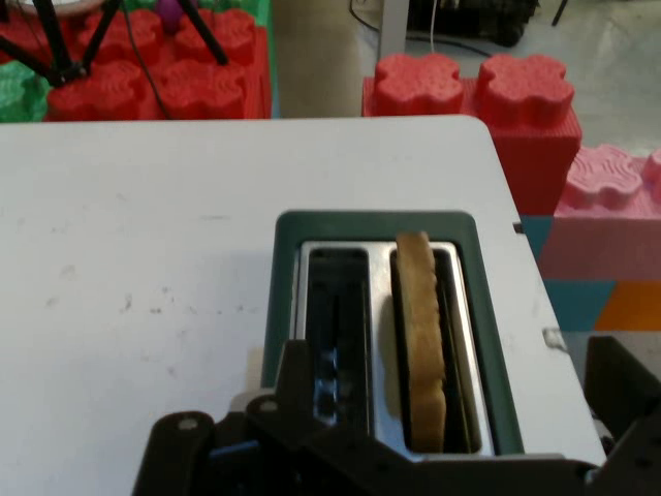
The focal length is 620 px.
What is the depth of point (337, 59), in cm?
214.9
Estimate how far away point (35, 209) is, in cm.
65.2
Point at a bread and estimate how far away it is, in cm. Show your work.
Pixel: (416, 268)
Endpoints: (406, 344), (440, 341)
Apparent size = sqrt((440 - 406)^2 + (344 - 341)^2) = 34 px
True size: about 1.6 cm
Distance = focal length * true size / apparent size = 620 * 1.6 / 34 = 29.2 cm
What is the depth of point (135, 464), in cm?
46.1
